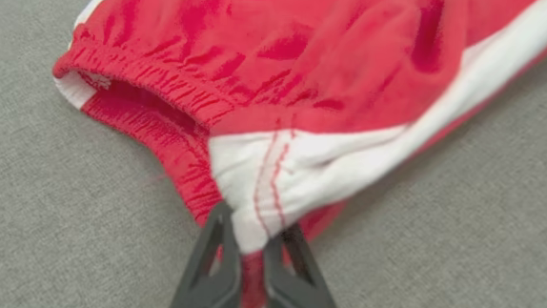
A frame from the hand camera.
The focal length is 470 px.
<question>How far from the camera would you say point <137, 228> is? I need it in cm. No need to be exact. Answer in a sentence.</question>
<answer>In camera coordinates, point <137, 228> has a depth of 19cm.</answer>
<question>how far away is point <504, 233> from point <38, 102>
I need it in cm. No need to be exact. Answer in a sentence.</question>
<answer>The distance of point <38, 102> from point <504, 233> is about 23cm.</answer>
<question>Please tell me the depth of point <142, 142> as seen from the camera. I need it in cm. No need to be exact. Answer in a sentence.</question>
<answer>Along the camera's viewing axis, point <142, 142> is 22cm out.</answer>
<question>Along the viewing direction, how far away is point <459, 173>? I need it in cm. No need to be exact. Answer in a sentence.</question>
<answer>The distance between the camera and point <459, 173> comes out to 22cm.</answer>
